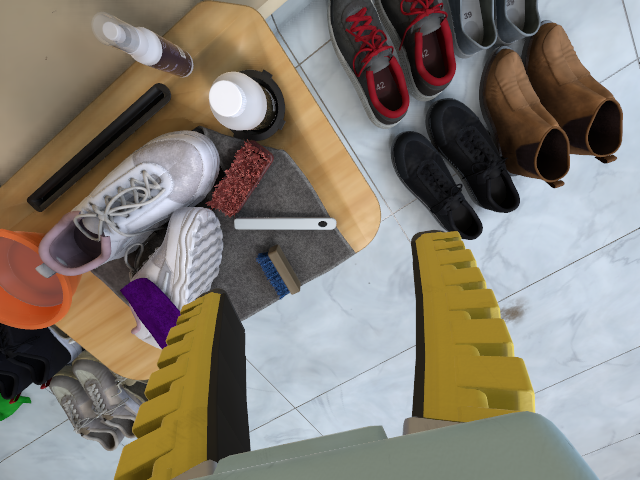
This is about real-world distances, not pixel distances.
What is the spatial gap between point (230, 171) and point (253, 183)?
0.112 ft

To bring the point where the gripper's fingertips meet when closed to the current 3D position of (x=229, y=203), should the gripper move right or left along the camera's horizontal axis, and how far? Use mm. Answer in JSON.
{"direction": "left", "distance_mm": 130}

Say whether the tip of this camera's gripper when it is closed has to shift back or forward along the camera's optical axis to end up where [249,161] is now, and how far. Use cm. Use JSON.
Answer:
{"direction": "forward", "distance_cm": 26.5}

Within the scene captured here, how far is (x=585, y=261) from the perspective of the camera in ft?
2.630

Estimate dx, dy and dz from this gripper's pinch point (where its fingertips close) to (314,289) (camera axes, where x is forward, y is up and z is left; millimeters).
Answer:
(687, -114, 17)

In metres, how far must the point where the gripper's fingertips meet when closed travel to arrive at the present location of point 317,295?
0.706

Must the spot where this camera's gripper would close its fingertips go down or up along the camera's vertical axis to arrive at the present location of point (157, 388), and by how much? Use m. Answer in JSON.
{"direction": "down", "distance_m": 0.020}

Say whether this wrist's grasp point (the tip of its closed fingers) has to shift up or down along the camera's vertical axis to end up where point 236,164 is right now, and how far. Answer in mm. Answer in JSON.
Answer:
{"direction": "up", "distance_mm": 128}

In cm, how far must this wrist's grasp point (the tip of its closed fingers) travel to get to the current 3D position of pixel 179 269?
31.1

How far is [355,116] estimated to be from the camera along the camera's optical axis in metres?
0.667

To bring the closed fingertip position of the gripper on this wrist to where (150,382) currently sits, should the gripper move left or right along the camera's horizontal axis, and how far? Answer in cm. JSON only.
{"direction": "left", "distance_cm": 5.2}

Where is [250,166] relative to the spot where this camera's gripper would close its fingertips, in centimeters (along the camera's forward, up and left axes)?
(26.8, 12.4, 9.7)

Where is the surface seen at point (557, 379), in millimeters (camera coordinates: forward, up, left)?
(952, -448, -763)

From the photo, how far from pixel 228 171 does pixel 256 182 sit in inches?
1.55

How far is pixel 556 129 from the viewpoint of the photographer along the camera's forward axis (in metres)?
0.554

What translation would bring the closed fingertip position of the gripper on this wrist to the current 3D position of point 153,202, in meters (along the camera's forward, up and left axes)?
(0.236, 0.071, 0.212)

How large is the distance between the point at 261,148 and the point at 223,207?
0.101 m

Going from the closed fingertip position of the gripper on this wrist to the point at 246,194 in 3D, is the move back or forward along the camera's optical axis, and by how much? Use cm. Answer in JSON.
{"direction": "forward", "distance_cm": 27.8}

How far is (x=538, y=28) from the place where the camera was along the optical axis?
54.3 cm

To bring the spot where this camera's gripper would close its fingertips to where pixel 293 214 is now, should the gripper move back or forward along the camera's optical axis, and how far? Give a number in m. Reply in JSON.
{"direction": "forward", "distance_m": 0.327}
